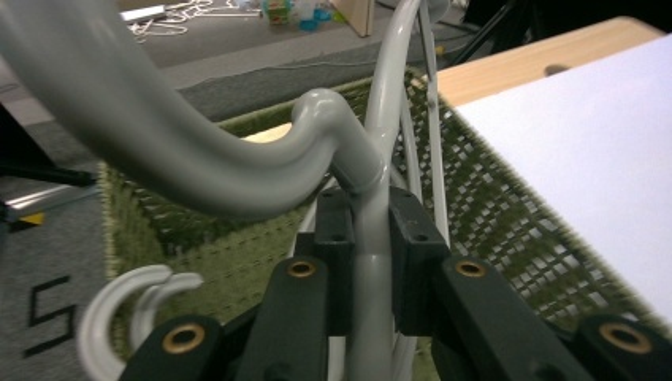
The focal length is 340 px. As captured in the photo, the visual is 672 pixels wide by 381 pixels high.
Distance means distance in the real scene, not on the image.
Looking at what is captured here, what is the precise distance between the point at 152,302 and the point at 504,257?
244mm

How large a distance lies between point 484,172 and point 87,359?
0.263m

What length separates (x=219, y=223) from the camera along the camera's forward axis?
341mm

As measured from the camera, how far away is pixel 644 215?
1.137 feet

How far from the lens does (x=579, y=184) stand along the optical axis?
37.0 centimetres

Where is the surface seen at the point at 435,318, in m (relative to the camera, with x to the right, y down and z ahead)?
(0.023, 0.029, 0.077)

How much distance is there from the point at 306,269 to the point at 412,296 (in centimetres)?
2.6

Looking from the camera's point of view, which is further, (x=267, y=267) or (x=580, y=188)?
(x=580, y=188)

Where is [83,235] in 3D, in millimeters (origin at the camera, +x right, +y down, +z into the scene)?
(-865, 158, 1172)

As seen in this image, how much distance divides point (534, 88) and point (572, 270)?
0.346 m

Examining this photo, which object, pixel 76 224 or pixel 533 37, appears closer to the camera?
pixel 76 224

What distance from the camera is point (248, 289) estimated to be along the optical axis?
0.301 m

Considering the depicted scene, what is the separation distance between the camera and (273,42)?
177.8cm

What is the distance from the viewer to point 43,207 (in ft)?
4.046

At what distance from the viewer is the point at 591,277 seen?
20.0 cm

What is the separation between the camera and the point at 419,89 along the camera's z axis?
291mm

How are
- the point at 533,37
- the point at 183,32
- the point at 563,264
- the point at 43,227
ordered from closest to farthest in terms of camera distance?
the point at 563,264 < the point at 43,227 < the point at 533,37 < the point at 183,32
